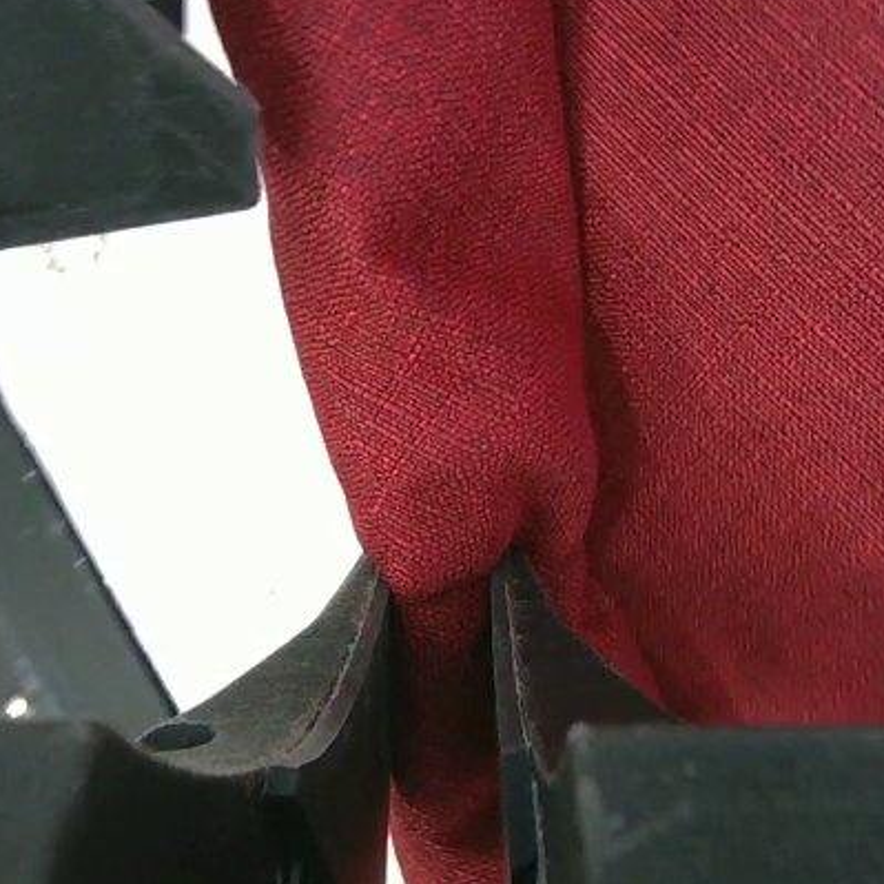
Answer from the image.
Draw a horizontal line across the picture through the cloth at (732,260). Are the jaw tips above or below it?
The jaw tips appear below the cloth at (732,260) in the picture.

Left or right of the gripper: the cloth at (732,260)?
That's right.

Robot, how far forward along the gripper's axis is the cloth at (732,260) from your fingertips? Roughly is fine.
2 centimetres from the fingertips.

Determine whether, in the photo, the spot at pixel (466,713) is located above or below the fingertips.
In the photo, the spot at pixel (466,713) is below the fingertips.

